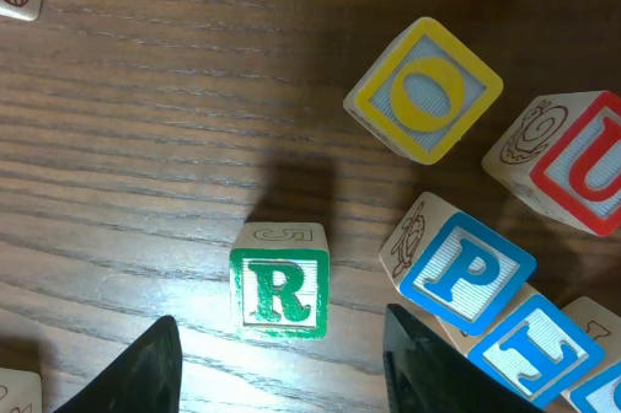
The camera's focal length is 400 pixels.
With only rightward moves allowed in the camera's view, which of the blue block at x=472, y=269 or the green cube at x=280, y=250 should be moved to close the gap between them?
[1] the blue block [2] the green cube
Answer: 2
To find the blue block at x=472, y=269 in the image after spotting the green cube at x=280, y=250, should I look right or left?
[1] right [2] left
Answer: 1
